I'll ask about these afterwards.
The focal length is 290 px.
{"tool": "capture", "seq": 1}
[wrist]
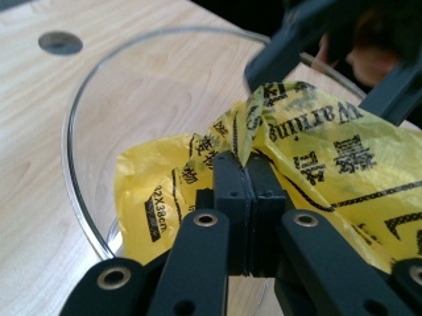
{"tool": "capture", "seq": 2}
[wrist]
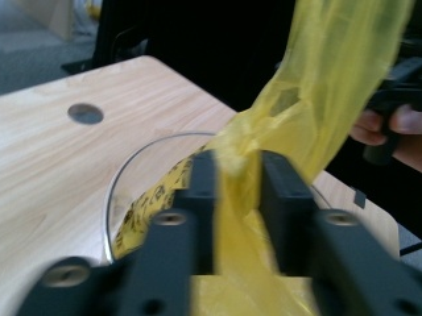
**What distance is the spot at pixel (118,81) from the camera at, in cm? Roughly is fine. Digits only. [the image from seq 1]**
34

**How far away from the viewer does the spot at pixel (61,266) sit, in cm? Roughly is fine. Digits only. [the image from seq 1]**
21

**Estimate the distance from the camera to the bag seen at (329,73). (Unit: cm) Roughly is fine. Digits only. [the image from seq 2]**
13

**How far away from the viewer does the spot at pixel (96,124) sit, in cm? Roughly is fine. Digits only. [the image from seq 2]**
41

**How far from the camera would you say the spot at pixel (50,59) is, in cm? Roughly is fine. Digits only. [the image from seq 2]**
156

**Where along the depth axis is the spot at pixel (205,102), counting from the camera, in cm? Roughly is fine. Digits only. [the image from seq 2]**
56

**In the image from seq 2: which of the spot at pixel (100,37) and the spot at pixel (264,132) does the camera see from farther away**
spot at pixel (100,37)

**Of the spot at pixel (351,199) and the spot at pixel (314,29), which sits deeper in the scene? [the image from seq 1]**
spot at pixel (314,29)

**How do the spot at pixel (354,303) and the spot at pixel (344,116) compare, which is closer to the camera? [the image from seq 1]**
spot at pixel (354,303)

